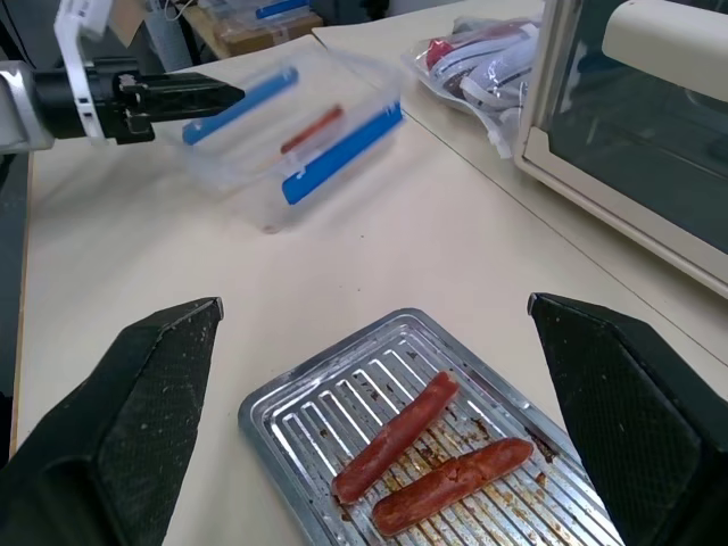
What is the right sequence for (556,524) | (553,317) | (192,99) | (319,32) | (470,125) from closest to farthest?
1. (553,317)
2. (556,524)
3. (192,99)
4. (470,125)
5. (319,32)

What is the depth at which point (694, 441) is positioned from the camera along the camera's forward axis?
2.18 inches

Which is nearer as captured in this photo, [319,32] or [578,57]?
[578,57]

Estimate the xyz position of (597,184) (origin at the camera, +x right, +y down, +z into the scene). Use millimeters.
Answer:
(165, -61, 307)

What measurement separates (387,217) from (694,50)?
0.210 metres

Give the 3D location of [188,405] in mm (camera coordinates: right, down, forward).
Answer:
(-30, 24, 80)

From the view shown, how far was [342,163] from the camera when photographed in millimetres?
355

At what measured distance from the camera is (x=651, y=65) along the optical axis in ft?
0.730

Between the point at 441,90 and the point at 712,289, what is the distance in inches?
11.57

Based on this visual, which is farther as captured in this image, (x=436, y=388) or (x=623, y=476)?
(x=436, y=388)

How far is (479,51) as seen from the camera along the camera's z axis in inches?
17.44

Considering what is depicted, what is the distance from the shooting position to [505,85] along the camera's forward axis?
0.404m

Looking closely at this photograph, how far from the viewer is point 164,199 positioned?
373 millimetres

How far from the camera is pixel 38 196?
0.392 metres

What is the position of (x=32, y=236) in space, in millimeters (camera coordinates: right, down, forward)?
(-258, -30, 352)

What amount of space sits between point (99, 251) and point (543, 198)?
0.346 metres

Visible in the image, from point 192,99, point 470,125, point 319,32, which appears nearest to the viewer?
point 192,99

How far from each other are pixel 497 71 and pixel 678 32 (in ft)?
0.692

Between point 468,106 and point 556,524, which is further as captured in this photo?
point 468,106

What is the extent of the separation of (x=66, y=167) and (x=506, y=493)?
1.493 feet

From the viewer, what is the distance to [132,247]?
337 mm

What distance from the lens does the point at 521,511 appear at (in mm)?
192

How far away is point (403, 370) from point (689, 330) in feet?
0.577
